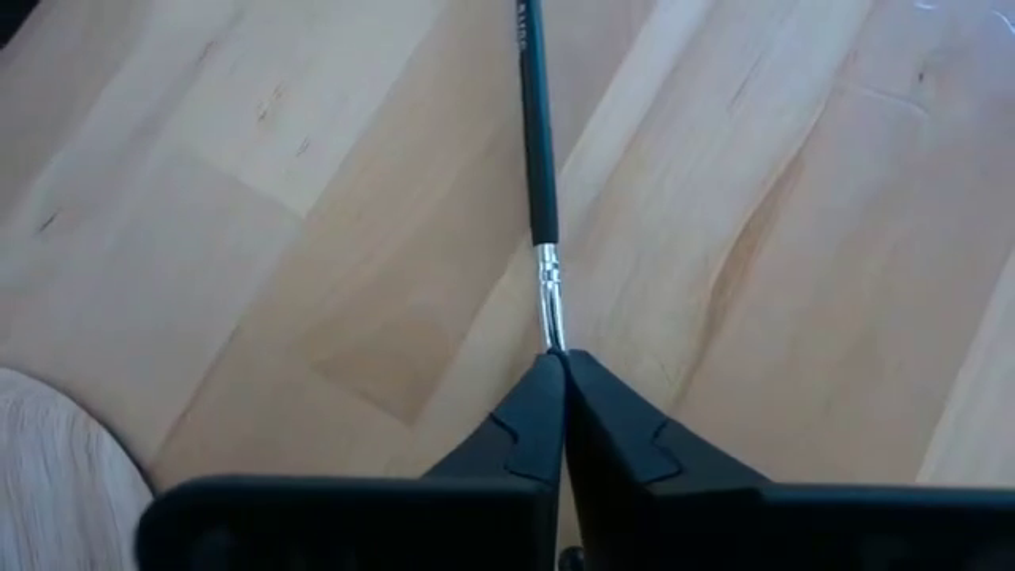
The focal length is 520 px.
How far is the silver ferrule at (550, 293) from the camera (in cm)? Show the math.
Physical size ≈ 2.1 cm
Endpoints: (547, 244), (554, 348)
Size in pixels = √((554 - 547)² + (348 - 244)²) = 104 px
Distance from the camera = focal length · physical size / size in pixels = 520 · 2.1 / 104 = 10.5 cm
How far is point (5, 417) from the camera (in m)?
0.100
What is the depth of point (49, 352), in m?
0.106
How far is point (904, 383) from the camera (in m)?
0.097
